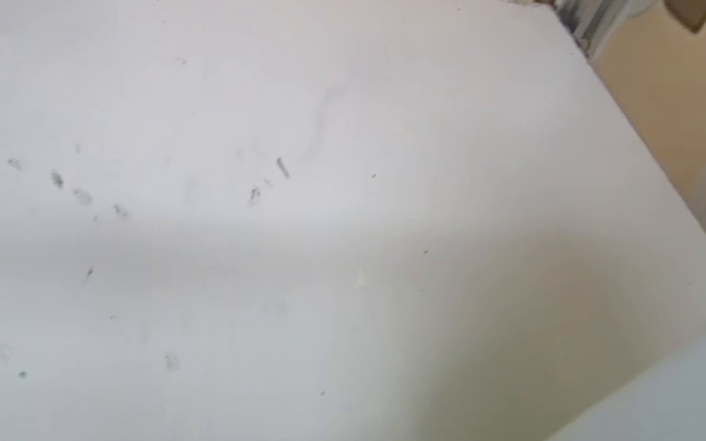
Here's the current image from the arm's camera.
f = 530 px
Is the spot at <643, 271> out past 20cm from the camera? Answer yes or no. Yes
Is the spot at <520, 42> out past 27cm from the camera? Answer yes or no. Yes
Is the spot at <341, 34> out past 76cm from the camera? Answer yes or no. No
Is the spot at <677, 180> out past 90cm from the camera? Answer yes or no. No
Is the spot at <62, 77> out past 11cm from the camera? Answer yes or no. Yes
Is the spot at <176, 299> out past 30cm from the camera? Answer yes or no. No
